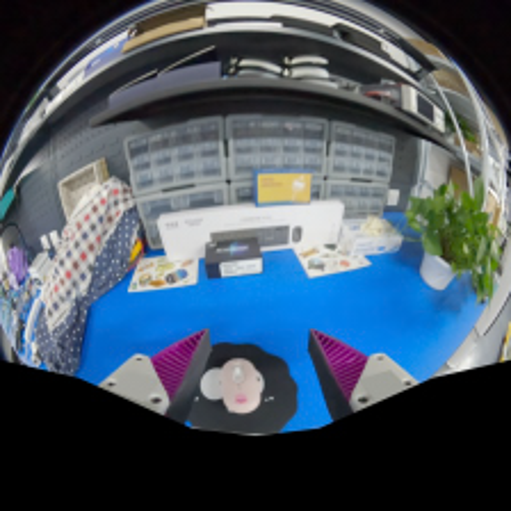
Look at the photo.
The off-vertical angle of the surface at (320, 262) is 90°.
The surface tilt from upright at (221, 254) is 86°.
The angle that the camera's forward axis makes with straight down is 53°.
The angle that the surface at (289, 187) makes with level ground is 89°.
